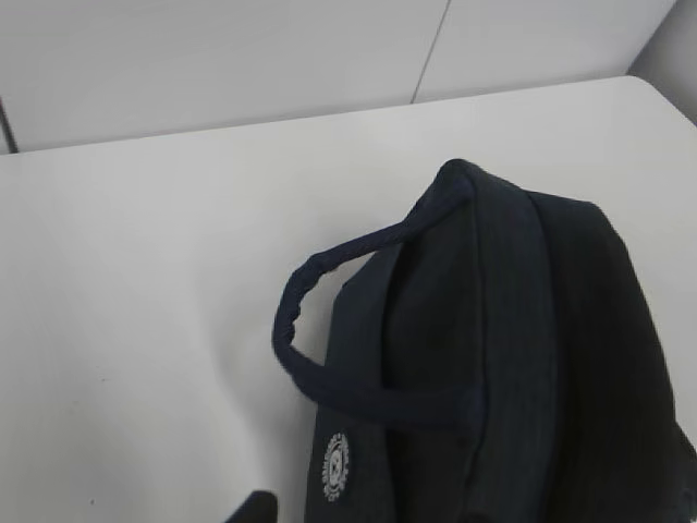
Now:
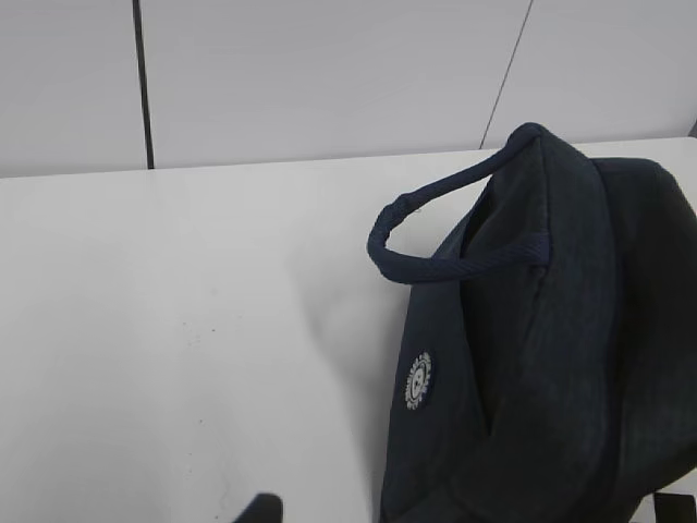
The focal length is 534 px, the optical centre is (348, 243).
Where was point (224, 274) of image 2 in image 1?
[114, 301]
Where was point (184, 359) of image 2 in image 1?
[69, 425]
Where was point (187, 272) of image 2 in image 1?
[67, 304]
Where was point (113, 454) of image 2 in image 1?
out of view
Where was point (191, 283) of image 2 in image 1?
[72, 319]
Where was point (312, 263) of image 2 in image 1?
[219, 275]
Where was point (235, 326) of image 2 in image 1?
[130, 372]
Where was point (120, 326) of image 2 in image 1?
out of view
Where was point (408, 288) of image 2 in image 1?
[330, 298]
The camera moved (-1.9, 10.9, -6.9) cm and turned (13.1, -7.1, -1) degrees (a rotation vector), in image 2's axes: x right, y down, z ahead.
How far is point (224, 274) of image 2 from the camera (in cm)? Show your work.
In image 1: (114, 301)
Lens distortion: small
With the camera's turn undone = (114, 301) rotated by (-13.1, 7.1, 1) degrees = (178, 421)
Shift in y = 421 - 274 = 147 px
Pixels from centre = 421 - 243 = 178 px
Depth = (focal length × move down - pixels from centre × move ahead) / shift = (534 × 10.9 - 178 × (-6.9)) / 147 = (5820.6 - (-1228.2)) / 147 = 7048.8 / 147 = 48.0 cm
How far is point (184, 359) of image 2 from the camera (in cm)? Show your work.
In image 1: (69, 425)
Lens distortion: small
With the camera's turn undone = (69, 425) rotated by (-13.1, 7.1, 1) degrees = (119, 555)
Shift in y = 555 - 359 = 196 px
Pixels from centre = 555 - 243 = 312 px
Depth = (focal length × move down - pixels from centre × move ahead) / shift = (534 × 10.9 - 312 × (-6.9)) / 196 = (5820.6 - (-2152.8)) / 196 = 7973.4 / 196 = 40.7 cm
